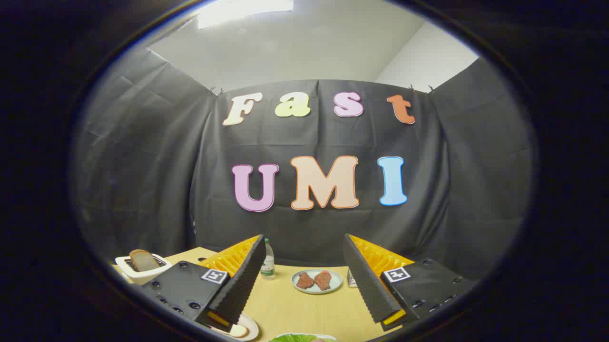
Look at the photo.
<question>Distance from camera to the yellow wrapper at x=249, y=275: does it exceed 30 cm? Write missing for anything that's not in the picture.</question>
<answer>missing</answer>
<question>Quick one: depth of the point at x=392, y=258? A rough figure will do.</question>
<answer>9 cm</answer>
<question>Out of the point at x=407, y=101 and the point at x=388, y=257, which is closer in?</question>
<answer>the point at x=388, y=257</answer>
<question>Which is the closer of the two, the plate at x=335, y=281 or the point at x=396, y=116? Write missing for anything that's not in the picture.</question>
<answer>the plate at x=335, y=281</answer>
